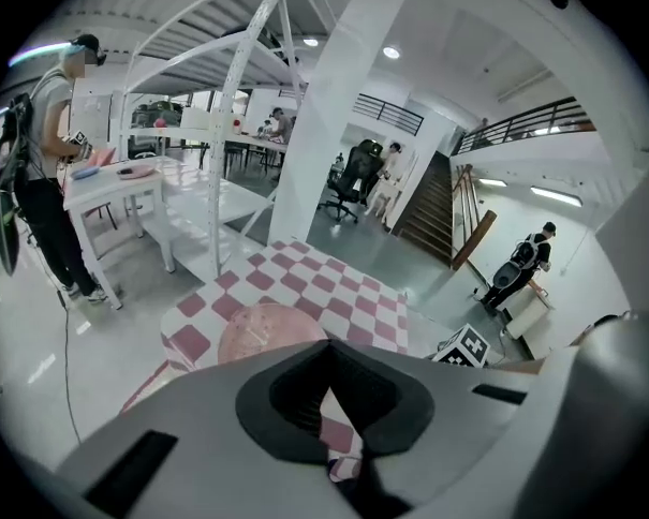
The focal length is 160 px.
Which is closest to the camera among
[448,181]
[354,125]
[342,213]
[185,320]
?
[185,320]

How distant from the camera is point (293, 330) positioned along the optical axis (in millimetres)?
385

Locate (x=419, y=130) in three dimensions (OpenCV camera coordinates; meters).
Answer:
(3.235, -4.437, 4.180)

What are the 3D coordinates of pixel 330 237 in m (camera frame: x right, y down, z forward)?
(0.075, -0.261, 1.895)

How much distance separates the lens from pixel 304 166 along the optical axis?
2.782ft

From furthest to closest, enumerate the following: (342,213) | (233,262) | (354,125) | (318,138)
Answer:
(354,125) > (342,213) > (233,262) > (318,138)

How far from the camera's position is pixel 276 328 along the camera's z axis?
1.229 feet

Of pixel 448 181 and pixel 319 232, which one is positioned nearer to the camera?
pixel 319 232

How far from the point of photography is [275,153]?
4.084 m

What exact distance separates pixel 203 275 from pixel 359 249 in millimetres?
1592

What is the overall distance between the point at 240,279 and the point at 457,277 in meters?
3.222

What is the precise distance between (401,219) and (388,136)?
4.342 metres

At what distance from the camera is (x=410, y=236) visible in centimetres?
272.5

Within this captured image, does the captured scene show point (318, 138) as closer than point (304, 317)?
No

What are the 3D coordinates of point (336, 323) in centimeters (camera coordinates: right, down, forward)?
(3.4, 18.8, 45.5)

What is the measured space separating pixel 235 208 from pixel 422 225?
3.173 meters

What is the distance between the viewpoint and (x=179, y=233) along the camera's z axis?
116.1 centimetres

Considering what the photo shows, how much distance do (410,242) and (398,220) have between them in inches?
19.91

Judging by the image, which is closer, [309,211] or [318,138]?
[318,138]

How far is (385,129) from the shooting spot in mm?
4557

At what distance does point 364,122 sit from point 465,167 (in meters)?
3.630

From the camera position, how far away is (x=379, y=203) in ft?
10.506

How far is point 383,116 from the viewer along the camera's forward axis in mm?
4343
